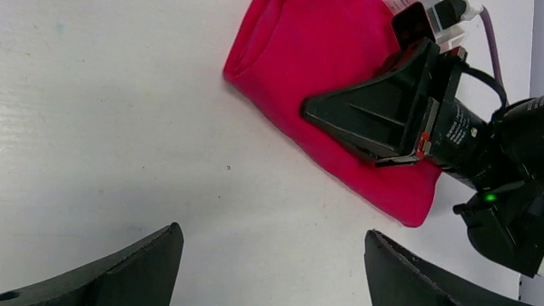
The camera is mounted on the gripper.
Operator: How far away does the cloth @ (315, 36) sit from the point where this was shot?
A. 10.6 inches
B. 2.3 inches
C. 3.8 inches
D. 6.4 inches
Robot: A.
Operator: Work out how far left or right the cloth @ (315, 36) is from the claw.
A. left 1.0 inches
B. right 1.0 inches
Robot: B.
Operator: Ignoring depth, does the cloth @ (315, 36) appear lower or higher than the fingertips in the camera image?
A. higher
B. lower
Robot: A.
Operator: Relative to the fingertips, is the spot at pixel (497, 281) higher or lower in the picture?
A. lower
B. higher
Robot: A.
